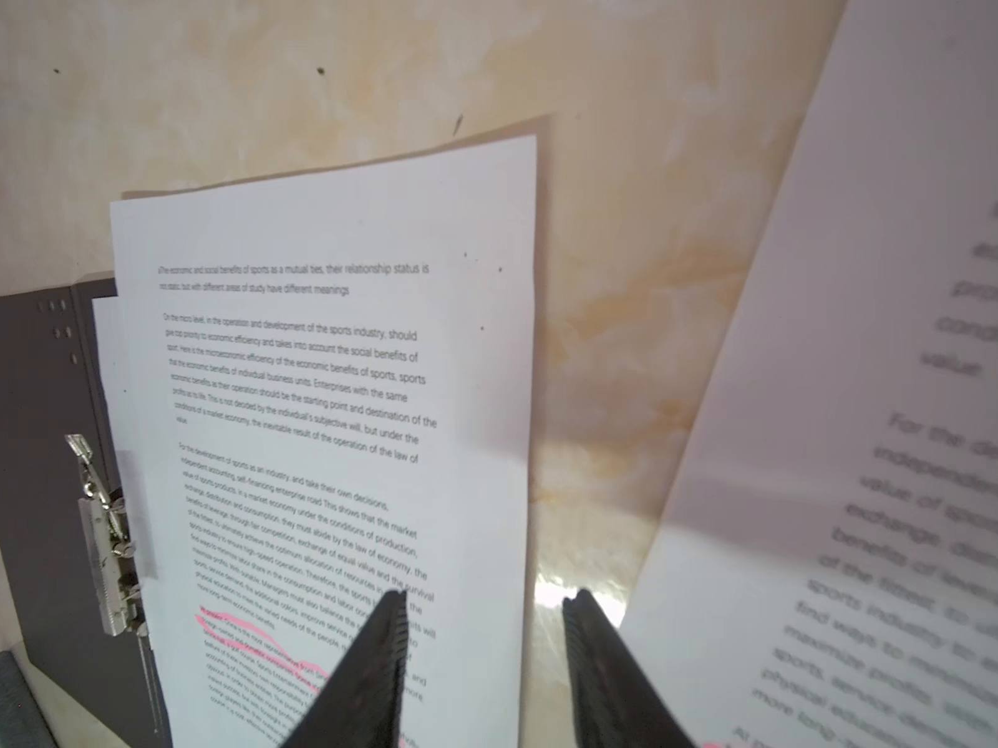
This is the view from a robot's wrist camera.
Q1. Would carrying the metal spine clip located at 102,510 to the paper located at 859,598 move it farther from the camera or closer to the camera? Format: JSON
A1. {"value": "closer"}

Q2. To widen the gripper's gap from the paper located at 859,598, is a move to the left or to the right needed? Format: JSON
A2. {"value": "left"}

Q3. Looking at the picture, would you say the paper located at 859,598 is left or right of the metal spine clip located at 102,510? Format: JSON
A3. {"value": "right"}

